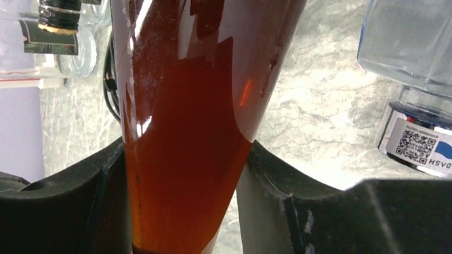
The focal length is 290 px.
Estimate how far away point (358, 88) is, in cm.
21.3
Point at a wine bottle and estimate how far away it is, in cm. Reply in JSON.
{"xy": [7, 37], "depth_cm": 43.0}
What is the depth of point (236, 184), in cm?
10.5
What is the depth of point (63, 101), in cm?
64.2
